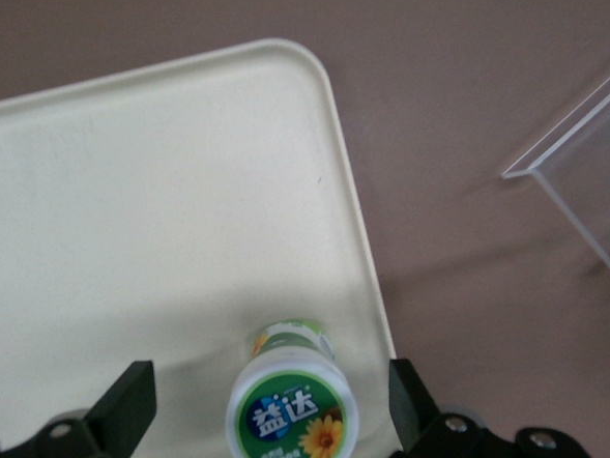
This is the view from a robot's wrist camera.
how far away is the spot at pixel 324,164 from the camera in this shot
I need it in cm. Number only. 24.5
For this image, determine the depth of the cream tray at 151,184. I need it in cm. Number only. 24.2
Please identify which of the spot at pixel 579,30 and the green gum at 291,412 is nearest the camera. green gum at 291,412
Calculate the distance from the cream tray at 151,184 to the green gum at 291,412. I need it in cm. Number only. 15.7
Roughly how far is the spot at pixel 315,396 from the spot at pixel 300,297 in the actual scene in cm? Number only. 8.7
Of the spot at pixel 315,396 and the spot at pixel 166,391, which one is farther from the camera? spot at pixel 166,391
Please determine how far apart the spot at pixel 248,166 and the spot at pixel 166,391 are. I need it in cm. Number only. 14.5
